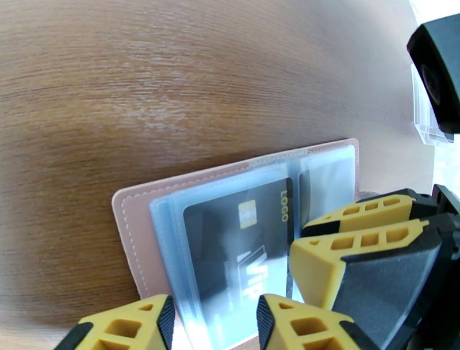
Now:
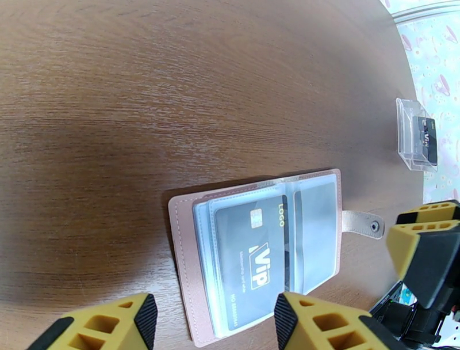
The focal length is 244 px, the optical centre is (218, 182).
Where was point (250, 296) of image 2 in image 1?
[240, 314]
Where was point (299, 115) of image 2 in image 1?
[305, 68]
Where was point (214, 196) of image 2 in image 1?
[179, 186]
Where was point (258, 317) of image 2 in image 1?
[250, 334]
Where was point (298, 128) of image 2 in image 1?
[305, 84]
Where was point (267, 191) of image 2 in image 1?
[264, 173]
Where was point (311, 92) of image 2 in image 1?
[320, 42]
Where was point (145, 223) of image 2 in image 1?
[81, 233]
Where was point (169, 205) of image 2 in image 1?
[114, 203]
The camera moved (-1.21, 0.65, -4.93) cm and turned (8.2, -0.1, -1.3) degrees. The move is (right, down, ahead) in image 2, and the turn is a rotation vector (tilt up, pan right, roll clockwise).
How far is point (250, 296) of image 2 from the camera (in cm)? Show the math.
Match in image 1: (240, 314)
Lens distortion: too large to triangulate
Depth ≈ 14.9 cm
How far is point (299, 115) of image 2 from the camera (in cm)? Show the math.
Match in image 1: (305, 68)
Lens distortion: too large to triangulate
Depth ≈ 17.6 cm
